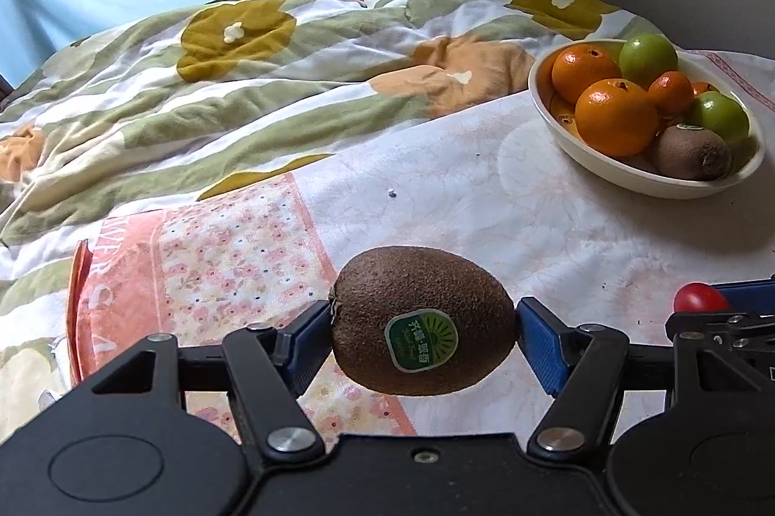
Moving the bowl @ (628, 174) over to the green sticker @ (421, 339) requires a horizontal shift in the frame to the left.
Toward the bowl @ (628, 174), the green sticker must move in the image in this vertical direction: up.
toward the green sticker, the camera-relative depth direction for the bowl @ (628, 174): closer
